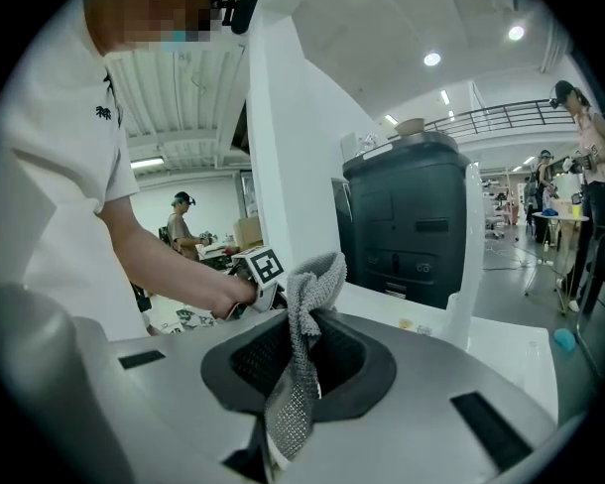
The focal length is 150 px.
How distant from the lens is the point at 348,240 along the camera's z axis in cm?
101.6

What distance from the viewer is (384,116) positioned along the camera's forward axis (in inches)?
101.92

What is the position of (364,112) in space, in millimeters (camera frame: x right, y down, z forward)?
(1193, -2477, 2194)

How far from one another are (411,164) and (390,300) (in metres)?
0.49

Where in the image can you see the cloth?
[305,335]

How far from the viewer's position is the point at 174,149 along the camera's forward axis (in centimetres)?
201.4

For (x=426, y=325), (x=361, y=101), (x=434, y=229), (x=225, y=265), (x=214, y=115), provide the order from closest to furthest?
1. (x=426, y=325)
2. (x=434, y=229)
3. (x=225, y=265)
4. (x=214, y=115)
5. (x=361, y=101)

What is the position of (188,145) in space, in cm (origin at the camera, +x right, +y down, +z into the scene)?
(-213.4, -179.4, 209.7)

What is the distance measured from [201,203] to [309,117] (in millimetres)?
3161

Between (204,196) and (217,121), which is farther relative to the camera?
(204,196)

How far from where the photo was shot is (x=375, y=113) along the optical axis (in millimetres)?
2459

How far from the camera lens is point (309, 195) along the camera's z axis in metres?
0.54

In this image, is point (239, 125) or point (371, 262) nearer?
point (371, 262)

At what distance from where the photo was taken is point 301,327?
0.292ft

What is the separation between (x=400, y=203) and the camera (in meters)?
0.52

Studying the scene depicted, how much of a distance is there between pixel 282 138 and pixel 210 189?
317.3cm

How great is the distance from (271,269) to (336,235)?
42.0 cm

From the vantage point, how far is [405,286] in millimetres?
555
